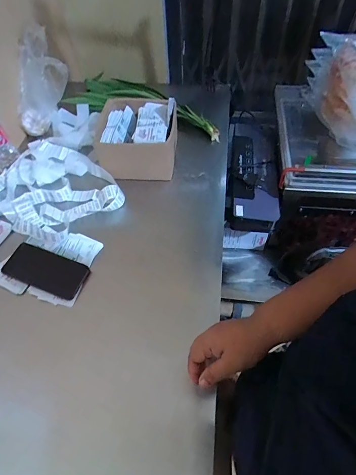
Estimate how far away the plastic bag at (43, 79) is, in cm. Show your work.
Opposite edges: (38, 24), (37, 137)
Actual size parallel to the image plane ≈ 30.9 cm
Apparent size = √((38 - 37)² + (137 - 24)²) = 113 px
Focal length ≈ 300 px
Depth = focal length · actual size / apparent size = 300 · 30.9 / 113 = 82.0 cm
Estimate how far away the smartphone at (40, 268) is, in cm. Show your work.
Opposite edges: (9, 258), (83, 286)
Actual size parallel to the image plane ≈ 15.9 cm
Apparent size = √((83 - 9)² + (286 - 258)²) = 79 px
Depth = focal length · actual size / apparent size = 300 · 15.9 / 79 = 60.4 cm
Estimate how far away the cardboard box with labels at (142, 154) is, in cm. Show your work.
Opposite edges: (94, 139), (177, 139)
Actual size parallel to the image plane ≈ 20.9 cm
Apparent size = 177 - 94 = 83 px
Depth = focal length · actual size / apparent size = 300 · 20.9 / 83 = 75.5 cm
